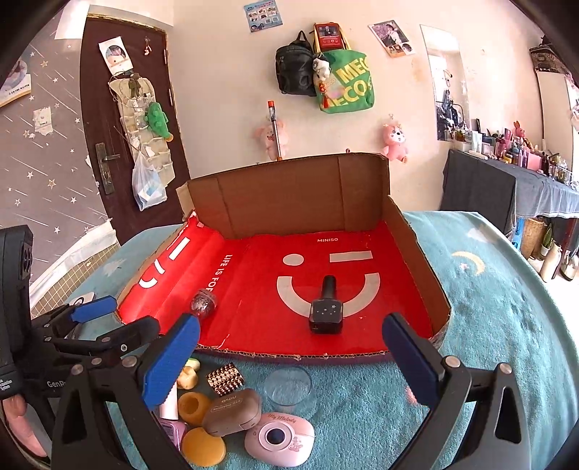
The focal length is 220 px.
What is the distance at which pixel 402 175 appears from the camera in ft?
4.177

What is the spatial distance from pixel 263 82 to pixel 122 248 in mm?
1196

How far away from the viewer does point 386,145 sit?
46.53 inches

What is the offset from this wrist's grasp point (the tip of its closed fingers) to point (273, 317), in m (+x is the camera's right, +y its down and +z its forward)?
(-0.020, 0.040, 0.118)

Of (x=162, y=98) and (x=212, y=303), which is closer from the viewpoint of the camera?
(x=212, y=303)

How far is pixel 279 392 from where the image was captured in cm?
17.1

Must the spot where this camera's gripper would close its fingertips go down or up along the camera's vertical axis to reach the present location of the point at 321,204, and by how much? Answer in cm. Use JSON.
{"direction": "up", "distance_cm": 11.6}

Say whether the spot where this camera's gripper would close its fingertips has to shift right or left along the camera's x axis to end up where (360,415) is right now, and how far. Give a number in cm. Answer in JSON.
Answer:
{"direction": "right", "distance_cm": 5.7}

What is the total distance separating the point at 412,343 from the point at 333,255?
264mm

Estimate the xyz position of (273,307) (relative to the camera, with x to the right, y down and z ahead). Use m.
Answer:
(-0.020, 0.068, 0.260)

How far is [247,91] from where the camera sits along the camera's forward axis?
43.18 inches

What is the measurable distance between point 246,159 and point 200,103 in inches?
21.07

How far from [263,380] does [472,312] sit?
0.247 metres

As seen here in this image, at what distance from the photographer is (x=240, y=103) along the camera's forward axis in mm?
1149

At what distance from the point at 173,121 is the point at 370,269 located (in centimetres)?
157.0

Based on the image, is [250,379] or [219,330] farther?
[219,330]

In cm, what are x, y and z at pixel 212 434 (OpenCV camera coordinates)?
(-5.9, 13.9, 11.7)

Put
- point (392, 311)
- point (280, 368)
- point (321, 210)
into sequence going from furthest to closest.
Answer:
point (321, 210) → point (392, 311) → point (280, 368)

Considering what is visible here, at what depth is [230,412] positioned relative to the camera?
12.8 centimetres

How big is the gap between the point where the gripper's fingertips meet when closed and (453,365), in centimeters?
9.4

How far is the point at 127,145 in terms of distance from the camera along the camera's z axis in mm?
831

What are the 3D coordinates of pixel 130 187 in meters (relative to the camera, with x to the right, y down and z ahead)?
(-0.831, -0.335, 0.903)

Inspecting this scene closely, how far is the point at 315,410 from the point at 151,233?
2.130ft

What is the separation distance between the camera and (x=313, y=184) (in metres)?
0.350

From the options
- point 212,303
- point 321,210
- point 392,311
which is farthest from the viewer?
point 321,210

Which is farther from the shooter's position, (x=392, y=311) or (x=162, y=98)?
(x=162, y=98)

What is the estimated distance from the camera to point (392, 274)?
26.5 cm
